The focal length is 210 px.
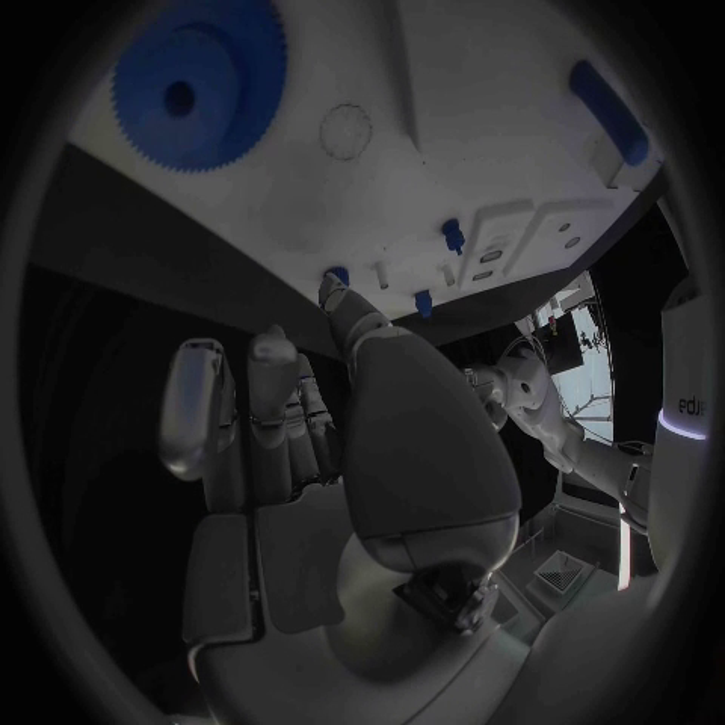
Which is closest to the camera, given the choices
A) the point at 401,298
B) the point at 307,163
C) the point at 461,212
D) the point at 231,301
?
the point at 307,163

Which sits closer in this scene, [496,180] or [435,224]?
[496,180]

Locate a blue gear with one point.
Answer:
(198, 79)

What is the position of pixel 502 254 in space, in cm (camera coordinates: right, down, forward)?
(15.0, -8.9, 16.6)

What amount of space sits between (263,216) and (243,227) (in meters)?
0.014

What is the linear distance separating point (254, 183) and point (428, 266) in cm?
16.1

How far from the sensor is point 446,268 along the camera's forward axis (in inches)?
7.34

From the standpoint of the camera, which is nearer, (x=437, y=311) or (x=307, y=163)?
(x=307, y=163)

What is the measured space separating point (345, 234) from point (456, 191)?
0.078m

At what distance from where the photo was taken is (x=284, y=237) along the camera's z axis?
0.118m

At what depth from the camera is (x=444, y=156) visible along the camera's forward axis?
78 millimetres

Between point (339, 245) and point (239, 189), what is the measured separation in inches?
2.97

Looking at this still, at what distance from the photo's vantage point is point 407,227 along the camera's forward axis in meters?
0.130

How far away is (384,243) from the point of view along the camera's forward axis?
14.5cm

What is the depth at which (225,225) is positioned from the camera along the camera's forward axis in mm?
94

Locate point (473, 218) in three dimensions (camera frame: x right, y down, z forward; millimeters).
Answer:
(90, -88, 126)

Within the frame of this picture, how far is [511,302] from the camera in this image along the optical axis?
35.0 cm

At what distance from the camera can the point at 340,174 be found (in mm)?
86
